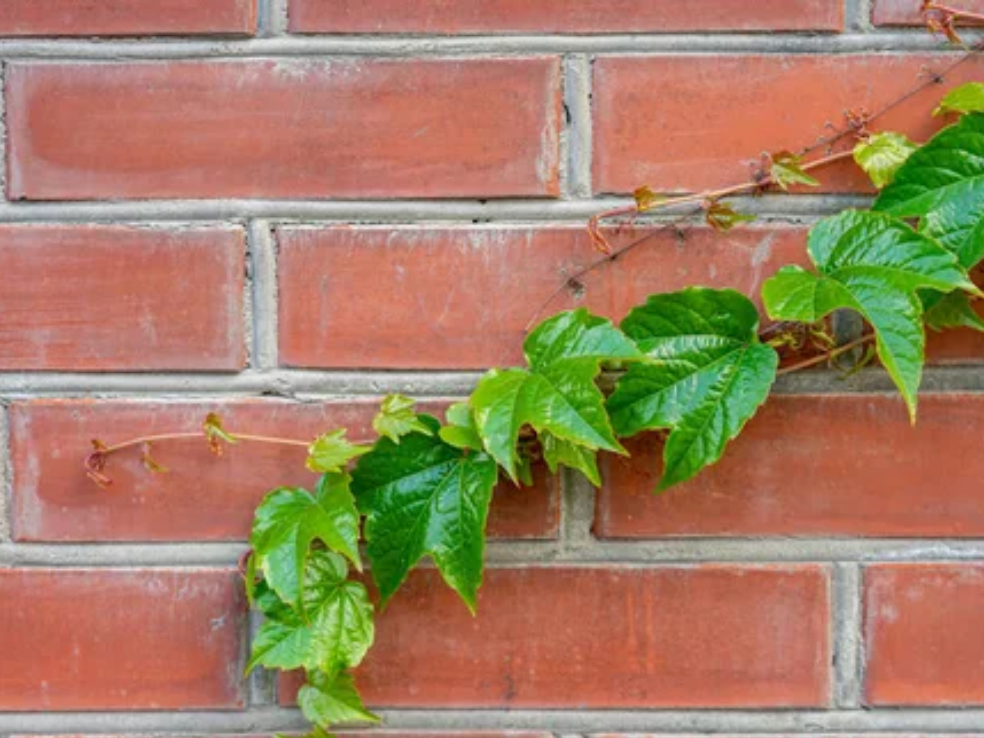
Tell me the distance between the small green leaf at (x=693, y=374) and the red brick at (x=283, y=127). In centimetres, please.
~21.9 cm.
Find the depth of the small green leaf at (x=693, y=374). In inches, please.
~26.3 in.
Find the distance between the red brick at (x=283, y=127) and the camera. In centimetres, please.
~69.9 cm.
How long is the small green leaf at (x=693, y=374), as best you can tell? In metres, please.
~0.089 m.
